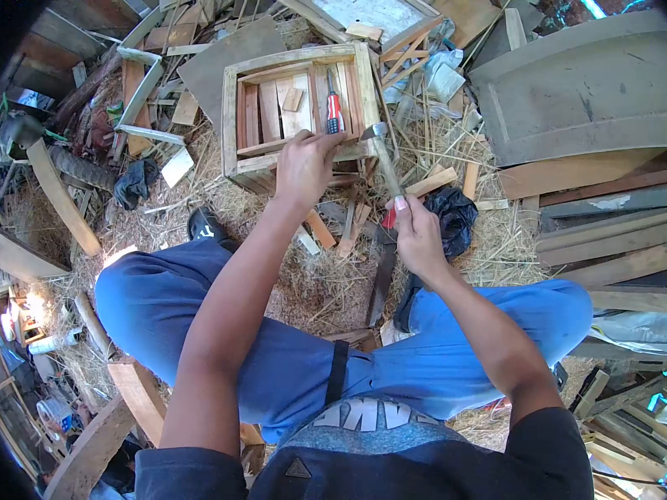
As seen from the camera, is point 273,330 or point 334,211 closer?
point 273,330

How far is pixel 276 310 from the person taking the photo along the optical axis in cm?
73.7

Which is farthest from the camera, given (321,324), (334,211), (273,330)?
(321,324)

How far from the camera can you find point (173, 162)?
0.70m

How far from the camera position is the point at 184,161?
27.14 inches

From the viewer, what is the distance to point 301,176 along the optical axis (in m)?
0.33

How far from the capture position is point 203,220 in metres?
0.66

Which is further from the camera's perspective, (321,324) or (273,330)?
(321,324)

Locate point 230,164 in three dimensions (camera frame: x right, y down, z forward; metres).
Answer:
(-0.182, -0.150, 0.408)

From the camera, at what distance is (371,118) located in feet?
1.29

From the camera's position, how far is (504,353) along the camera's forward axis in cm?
27.1

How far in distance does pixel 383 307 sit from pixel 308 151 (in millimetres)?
515

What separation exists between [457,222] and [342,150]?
40.2cm

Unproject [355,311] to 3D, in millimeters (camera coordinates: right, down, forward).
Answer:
(63, 177, 729)

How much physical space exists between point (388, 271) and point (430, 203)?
0.22m

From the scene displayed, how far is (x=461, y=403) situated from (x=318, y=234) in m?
0.52

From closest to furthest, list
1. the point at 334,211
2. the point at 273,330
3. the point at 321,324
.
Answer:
1. the point at 273,330
2. the point at 334,211
3. the point at 321,324

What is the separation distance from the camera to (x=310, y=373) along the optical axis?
0.38m

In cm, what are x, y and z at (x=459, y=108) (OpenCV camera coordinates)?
(39.1, -45.9, 65.7)

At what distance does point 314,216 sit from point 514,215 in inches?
24.28

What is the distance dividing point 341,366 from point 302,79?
0.54 meters

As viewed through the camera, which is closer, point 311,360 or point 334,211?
point 311,360

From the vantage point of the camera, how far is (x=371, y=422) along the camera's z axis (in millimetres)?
249
